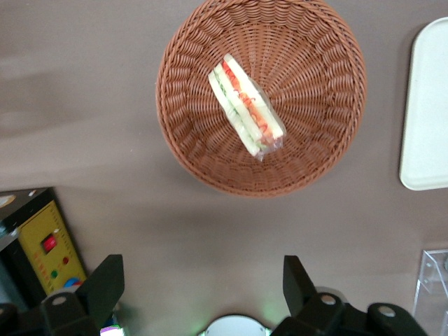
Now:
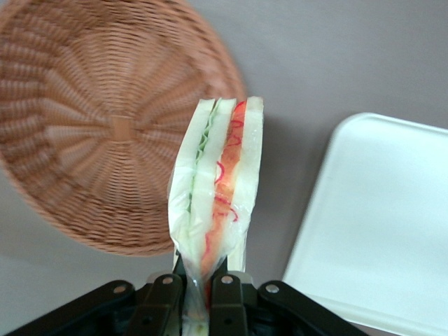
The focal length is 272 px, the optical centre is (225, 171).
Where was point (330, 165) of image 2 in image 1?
[415, 70]
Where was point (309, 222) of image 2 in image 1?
[408, 120]
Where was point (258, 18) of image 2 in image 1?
out of view
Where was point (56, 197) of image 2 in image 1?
[219, 172]
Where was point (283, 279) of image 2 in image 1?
[400, 174]
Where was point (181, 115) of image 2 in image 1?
[296, 76]
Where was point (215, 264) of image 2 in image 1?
moved
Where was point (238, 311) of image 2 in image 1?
on the gripper
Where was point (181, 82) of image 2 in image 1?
[291, 51]
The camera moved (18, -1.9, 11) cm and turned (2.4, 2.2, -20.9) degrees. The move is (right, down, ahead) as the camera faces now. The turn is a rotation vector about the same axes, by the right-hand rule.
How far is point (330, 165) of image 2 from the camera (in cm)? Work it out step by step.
Same point in image 1: (415, 70)
Lens distortion: small
Corrected for the turn = (415, 70) rotated by (-2.4, -2.2, 20.9) degrees = (419, 154)
Disparity in x = 419 - 330 = 89 px
Pixels from centre = 419 - 225 = 194 px
Depth = (focal length * move right - pixels from centre * move ahead) / disparity = (272 * 18 - 194 * 11) / 89 = (4896 - 2134) / 89 = 2762 / 89 = 31.0 cm
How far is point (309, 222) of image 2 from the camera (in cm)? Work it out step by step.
Same point in image 1: (408, 120)
Lens distortion: small
Corrected for the turn = (408, 120) rotated by (-2.4, -2.2, 20.9) degrees = (397, 197)
Disparity in x = 397 - 309 = 88 px
Pixels from centre = 397 - 225 = 172 px
Depth = (focal length * move right - pixels from centre * move ahead) / disparity = (272 * 18 - 172 * 11) / 88 = (4896 - 1892) / 88 = 3004 / 88 = 34.1 cm
